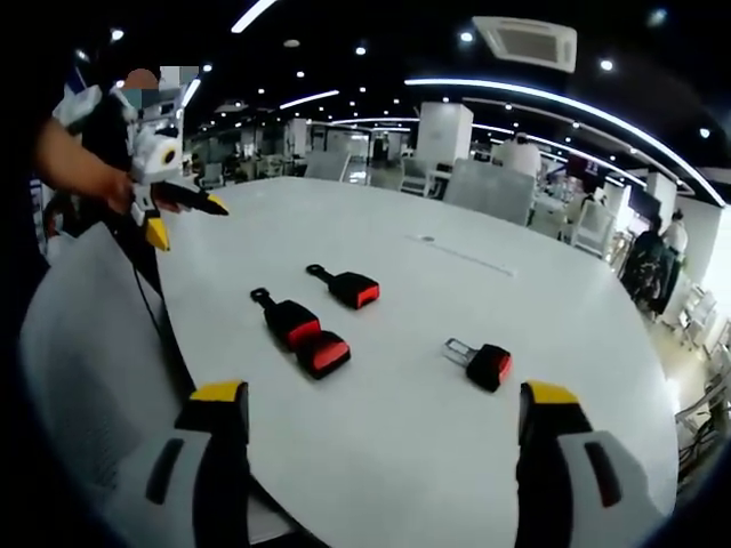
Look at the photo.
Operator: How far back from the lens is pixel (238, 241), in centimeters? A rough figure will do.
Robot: 54
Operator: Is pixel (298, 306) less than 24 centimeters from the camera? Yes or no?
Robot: No
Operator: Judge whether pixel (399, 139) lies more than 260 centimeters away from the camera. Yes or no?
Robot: Yes
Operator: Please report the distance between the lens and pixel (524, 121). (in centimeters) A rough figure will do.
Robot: 410
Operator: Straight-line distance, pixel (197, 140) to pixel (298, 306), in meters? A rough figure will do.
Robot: 6.81
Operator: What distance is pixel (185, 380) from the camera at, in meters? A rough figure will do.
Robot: 0.20
